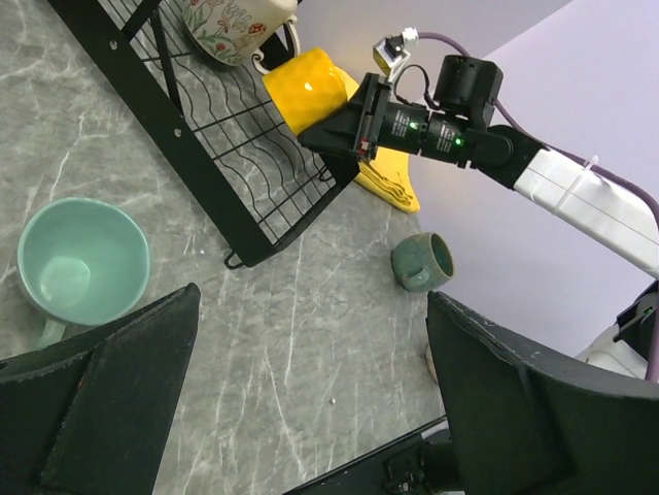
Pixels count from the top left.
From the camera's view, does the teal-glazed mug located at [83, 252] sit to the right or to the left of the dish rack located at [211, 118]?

left

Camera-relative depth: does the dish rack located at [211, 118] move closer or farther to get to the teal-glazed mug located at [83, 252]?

closer

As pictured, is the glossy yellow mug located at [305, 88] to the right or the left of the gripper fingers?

left

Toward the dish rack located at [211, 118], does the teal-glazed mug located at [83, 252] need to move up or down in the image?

up

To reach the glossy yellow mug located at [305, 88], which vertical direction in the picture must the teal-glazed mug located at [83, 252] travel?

up

